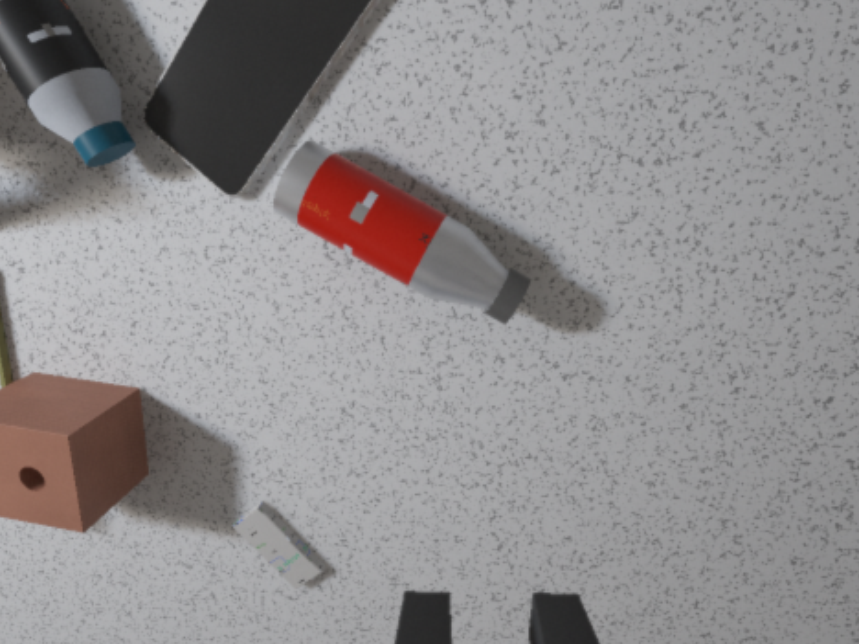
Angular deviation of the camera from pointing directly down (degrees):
21
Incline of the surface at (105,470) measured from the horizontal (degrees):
90
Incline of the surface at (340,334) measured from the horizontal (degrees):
0
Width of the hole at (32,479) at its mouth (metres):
0.019
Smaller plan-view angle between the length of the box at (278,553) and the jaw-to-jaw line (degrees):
48
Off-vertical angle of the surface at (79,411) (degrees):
0
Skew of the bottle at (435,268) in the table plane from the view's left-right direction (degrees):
28
